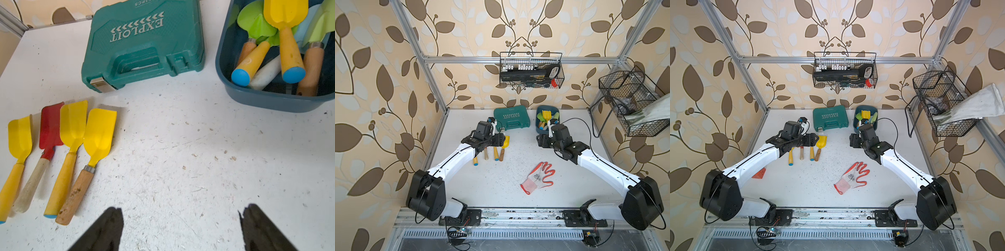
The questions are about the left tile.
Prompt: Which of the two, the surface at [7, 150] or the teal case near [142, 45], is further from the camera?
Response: The surface at [7, 150]

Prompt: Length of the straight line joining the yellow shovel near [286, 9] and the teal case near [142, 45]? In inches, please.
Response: About 9.7 in

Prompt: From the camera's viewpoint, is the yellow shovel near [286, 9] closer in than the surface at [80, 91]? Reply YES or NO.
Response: YES

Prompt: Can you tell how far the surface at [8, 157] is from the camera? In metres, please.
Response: About 0.432 m

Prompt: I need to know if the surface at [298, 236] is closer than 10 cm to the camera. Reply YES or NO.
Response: NO

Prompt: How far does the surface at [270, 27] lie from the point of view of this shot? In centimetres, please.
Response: About 27.6 cm

